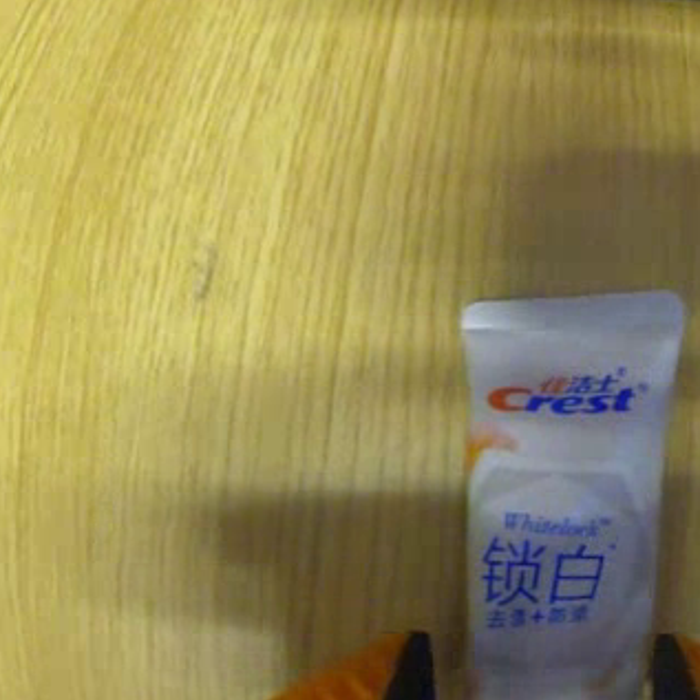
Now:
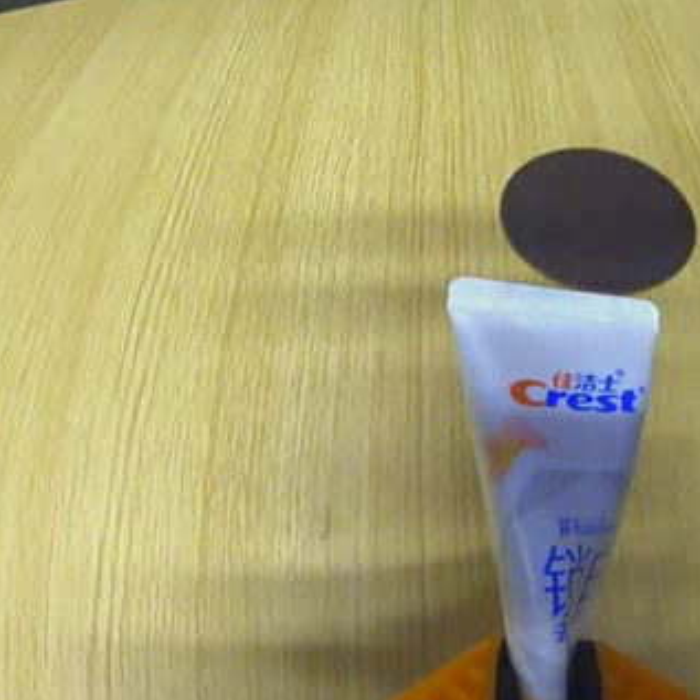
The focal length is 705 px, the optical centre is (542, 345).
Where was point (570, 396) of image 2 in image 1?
moved
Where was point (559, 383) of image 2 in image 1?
moved
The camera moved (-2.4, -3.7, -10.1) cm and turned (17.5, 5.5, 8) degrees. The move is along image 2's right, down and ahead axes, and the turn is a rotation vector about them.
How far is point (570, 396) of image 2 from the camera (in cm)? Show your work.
Match in image 1: it moved, so can't triangulate
Estimated depth: about 11.7 cm
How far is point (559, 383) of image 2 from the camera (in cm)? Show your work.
Match in image 1: it moved, so can't triangulate
Estimated depth: about 11.7 cm
